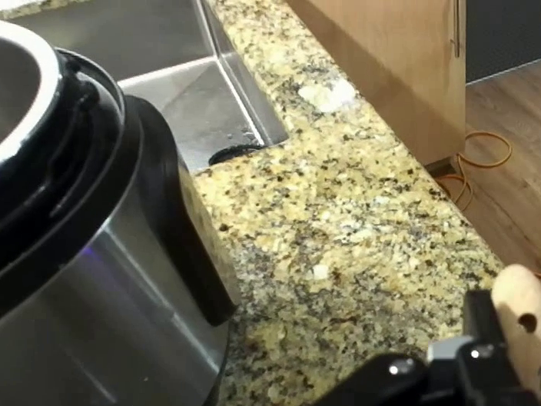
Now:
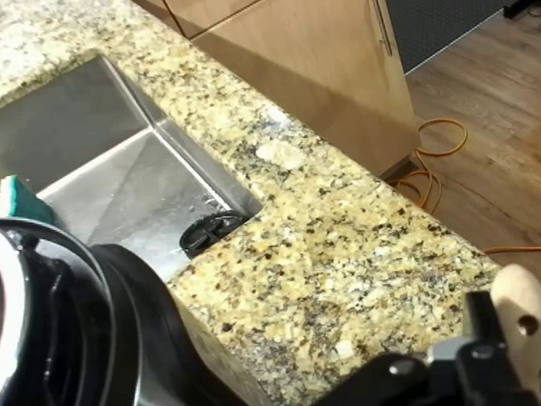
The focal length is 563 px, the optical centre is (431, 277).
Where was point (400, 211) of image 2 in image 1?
[409, 171]
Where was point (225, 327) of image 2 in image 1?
[222, 227]
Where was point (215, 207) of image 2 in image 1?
[251, 140]
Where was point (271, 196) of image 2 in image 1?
[299, 130]
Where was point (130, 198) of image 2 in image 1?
[177, 113]
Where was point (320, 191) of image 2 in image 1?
[344, 137]
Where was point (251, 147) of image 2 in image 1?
[296, 85]
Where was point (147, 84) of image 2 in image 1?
[222, 10]
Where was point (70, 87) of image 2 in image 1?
[153, 0]
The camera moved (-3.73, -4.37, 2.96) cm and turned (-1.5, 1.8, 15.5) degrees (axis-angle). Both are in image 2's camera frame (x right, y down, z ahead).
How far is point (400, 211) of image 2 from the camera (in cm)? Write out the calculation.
In image 1: (409, 171)
Lens distortion: small
Without the rotation = (409, 171) rotated by (1.5, -1.8, -15.5) degrees = (362, 168)
Parallax in y = 168 - 211 = -43 px
Pixels from centre = 168 - 277 = -109 px
Depth = (focal length * move down - pixels from centre * move ahead) / parallax = (563 * (-4.37) - (-109) * 2.96) / (-43) = (-2460.31 - (-322.64)) / (-43) = -2137.67 / (-43) = 49.7 cm
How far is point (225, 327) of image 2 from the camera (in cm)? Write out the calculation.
In image 1: (222, 227)
Lens distortion: small
Without the rotation = (222, 227) rotated by (1.5, -1.8, -15.5) degrees = (194, 273)
Parallax in y = 273 - 327 = -54 px
Pixels from centre = 273 - 277 = -4 px
Depth = (focal length * move down - pixels from centre * move ahead) / parallax = (563 * (-4.37) - (-4) * 2.96) / (-54) = (-2460.31 - (-11.84)) / (-54) = -2448.47 / (-54) = 45.3 cm
